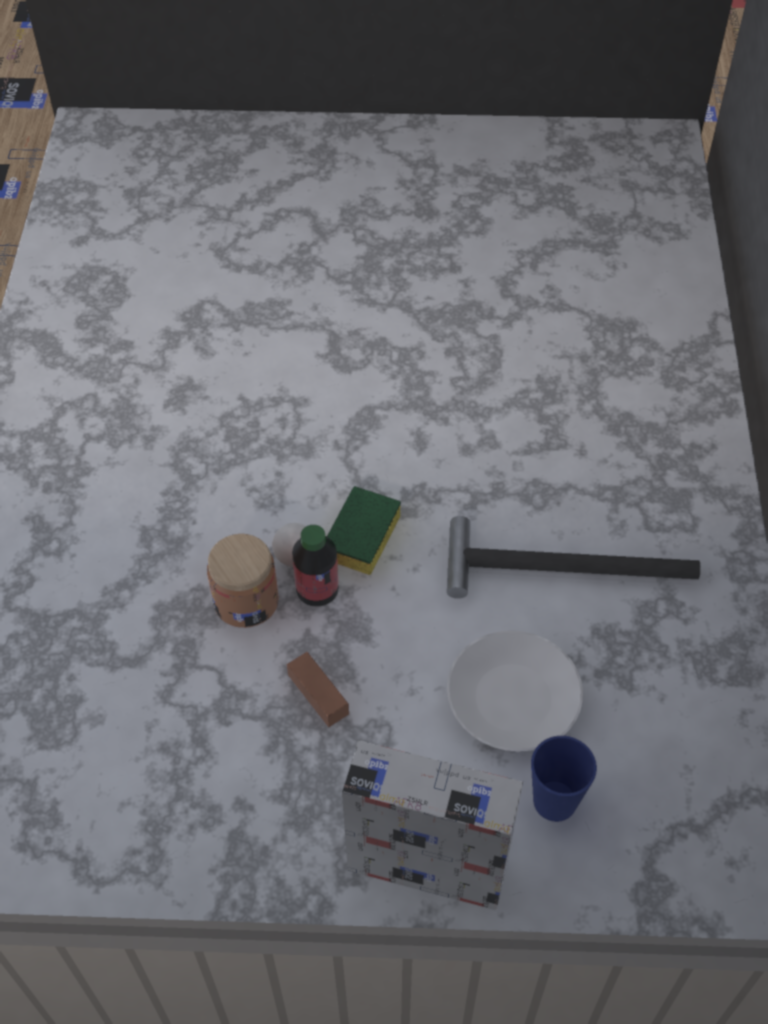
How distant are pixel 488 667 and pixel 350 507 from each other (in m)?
0.281

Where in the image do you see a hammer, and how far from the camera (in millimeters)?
(550, 562), 1673 millimeters

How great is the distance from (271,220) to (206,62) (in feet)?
1.026

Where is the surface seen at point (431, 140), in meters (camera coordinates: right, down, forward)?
(0.079, -0.618, 2.195)

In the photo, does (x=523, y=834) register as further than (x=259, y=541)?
No

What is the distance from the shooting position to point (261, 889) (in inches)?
57.06

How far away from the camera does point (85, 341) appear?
1.931 m

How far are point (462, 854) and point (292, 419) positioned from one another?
727 mm

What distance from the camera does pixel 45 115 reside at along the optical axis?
3.383 m

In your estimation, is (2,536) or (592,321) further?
(592,321)

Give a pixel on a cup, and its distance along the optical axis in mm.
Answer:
(561,775), 1506 mm

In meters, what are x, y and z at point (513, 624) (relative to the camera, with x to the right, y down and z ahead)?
(0.162, 0.140, 1.646)

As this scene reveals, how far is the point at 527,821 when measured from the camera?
1.494 meters

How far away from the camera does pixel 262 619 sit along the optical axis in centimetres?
163.5

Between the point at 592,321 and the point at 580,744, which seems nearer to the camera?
the point at 580,744

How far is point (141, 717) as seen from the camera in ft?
5.160

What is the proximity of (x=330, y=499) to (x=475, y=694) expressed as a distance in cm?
34.6

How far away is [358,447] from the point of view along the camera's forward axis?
181.3 centimetres

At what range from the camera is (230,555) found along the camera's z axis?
158.9 centimetres
